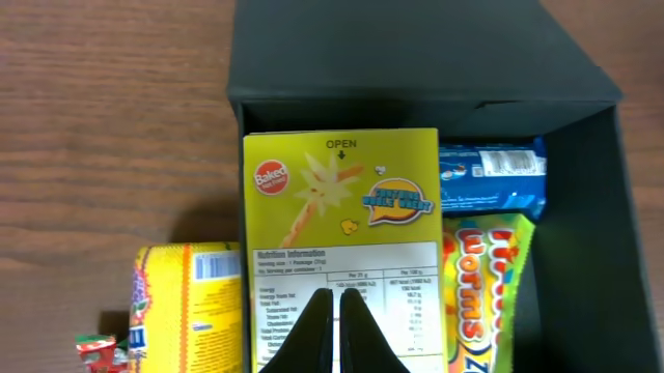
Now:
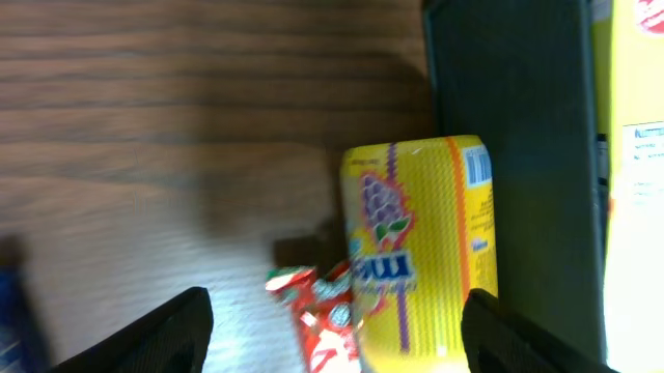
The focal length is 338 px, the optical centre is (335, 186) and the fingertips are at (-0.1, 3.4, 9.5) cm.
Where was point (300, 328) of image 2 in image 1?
out of view
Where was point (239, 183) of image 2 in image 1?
[82, 263]
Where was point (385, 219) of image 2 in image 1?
[137, 299]
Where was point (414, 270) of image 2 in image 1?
[146, 342]
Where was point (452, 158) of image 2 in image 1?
[183, 259]
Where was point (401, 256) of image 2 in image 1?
[141, 330]
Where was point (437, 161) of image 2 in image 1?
[171, 260]
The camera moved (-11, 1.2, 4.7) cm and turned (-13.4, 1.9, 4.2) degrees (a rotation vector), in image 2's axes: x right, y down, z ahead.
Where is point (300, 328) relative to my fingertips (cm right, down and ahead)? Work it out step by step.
Match in image 1: out of view, so can't triangulate
Estimated depth ≈ 14.1 cm
Right of the camera = (x - centre x) · depth / focal length = (300 - 335) · 14.1 / 338 = -1.5 cm
Down from the camera = (y - centre y) · depth / focal length = (328 - 186) · 14.1 / 338 = 5.9 cm
From the fingertips = (right, down, depth) - fingertips = (-1.5, 5.9, 14.1) - (-0.1, 3.4, 9.5) = (-1.4, 2.5, 4.6) cm
Is that point where the fingertips would close? no
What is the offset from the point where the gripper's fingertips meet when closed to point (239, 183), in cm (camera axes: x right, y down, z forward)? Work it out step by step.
Match in image 1: (82, 263)
Lens distortion: small
Without the rotation = (82, 263) rotated by (13.4, -1.9, -4.2) degrees = (76, 202)
Shift in x = 76 - 239 = -163 px
Pixels from centre = 76 - 335 = -259 px
Depth = (focal length · move right - pixels from centre · move ahead) / shift = (338 · (-11) - (-259) · 4.7) / (-163) = (-3718 - (-1217.3)) / (-163) = -2500.7 / (-163) = 15.3 cm
Right of the camera = (x - centre x) · depth / focal length = (239 - 335) · 15.3 / 338 = -4.3 cm
Down from the camera = (y - centre y) · depth / focal length = (183 - 186) · 15.3 / 338 = -0.1 cm
From the fingertips = (right, down, depth) - fingertips = (-4.3, -0.1, 15.3) - (-0.1, 3.4, 9.5) = (-4.2, -3.5, 5.8) cm
Is that point where the fingertips would close? no
